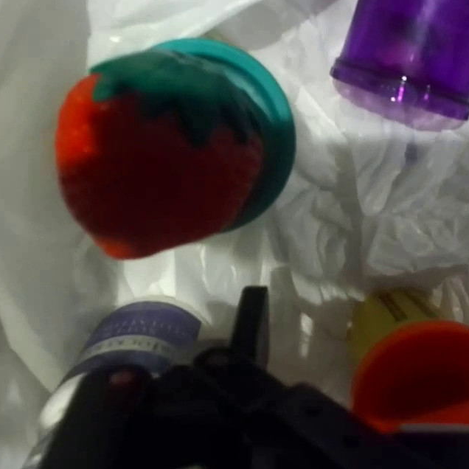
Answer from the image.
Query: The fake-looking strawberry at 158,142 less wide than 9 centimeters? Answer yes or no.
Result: yes
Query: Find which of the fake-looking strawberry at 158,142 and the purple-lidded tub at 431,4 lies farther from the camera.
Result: purple-lidded tub
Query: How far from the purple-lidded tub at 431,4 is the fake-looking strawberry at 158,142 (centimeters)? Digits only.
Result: 9.1
